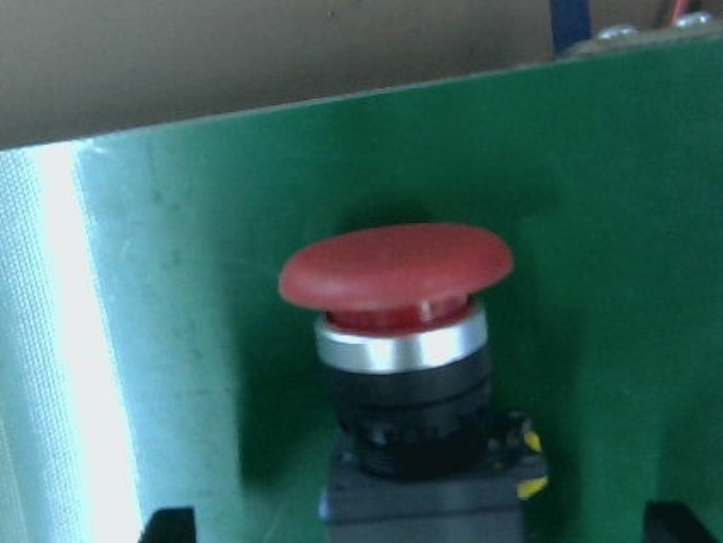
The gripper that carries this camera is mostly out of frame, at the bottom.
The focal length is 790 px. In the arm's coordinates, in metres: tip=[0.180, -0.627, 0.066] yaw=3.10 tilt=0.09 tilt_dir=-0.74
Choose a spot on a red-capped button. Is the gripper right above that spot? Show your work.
Red-capped button: pixel (385, 278)
Spot straight below the gripper: (415, 528)
Error right in the picture ≈ -0.003 m
Error up in the picture ≈ 0.054 m
Picture right, in the arm's axes = (cos(yaw), sin(yaw)) = (cos(3.10), sin(3.10)) = (-0.999, 0.042)
Picture up, in the arm's axes = (-sin(yaw), cos(yaw)) = (-0.042, -0.999)
Move = error right × picture right + error up × picture up = -0.003 × (-0.999, 0.042) + 0.054 × (-0.042, -0.999) = (0.001, -0.054) m
Goal = tip + move = (0.180, -0.627) + (0.001, -0.054) = (0.181, -0.681) m
Length of the move = √(0.001² + (-0.054)²) = 0.054 m
Lined up (within 0.02 m)? 0.054 ≥ 0.02, so no
